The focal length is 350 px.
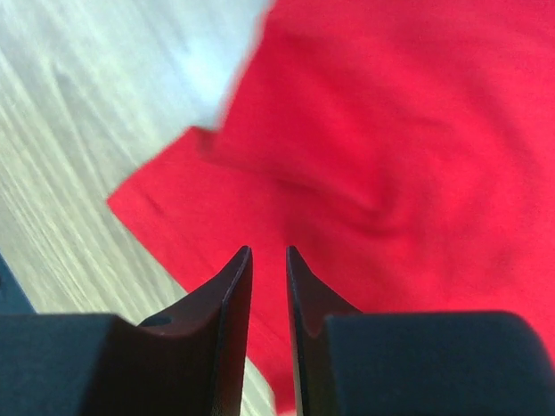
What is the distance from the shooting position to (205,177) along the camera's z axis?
18.5 cm

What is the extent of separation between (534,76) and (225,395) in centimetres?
16.5

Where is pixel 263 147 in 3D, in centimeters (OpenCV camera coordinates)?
(-0.7, -3.0, 17.4)

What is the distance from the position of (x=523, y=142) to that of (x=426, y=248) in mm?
62

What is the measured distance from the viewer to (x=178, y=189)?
0.621ft

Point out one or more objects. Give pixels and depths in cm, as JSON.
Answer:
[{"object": "red t-shirt", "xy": [395, 126], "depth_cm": 15.9}]

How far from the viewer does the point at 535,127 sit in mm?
147

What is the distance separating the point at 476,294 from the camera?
0.170 meters

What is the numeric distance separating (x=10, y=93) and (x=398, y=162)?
0.216m

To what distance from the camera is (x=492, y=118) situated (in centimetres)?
15.0

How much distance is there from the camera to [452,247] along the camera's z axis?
0.546 ft

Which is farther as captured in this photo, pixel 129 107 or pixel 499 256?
pixel 129 107

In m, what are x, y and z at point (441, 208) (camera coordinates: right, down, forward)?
(0.076, 0.000, 0.163)

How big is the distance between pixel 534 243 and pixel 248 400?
0.574ft

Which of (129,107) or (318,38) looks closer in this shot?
(318,38)

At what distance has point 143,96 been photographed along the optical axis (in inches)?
7.17

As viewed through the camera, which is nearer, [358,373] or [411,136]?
[358,373]

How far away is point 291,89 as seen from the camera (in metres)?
0.164
